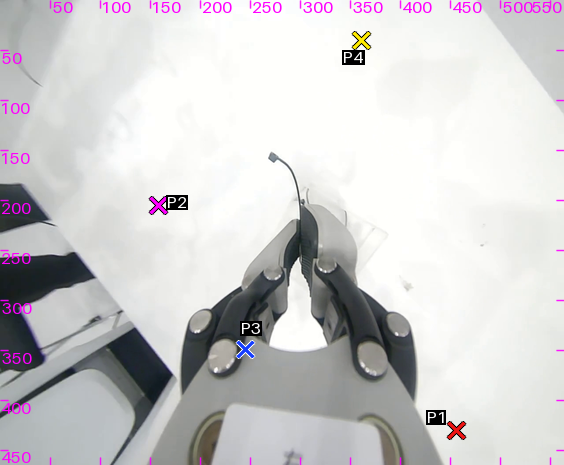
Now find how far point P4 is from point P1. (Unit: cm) 43.9cm.
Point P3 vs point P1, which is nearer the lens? Point P3.
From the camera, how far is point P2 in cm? 27.4cm.
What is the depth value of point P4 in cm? 18.3cm.
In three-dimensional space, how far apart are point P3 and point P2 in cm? 28.5cm.
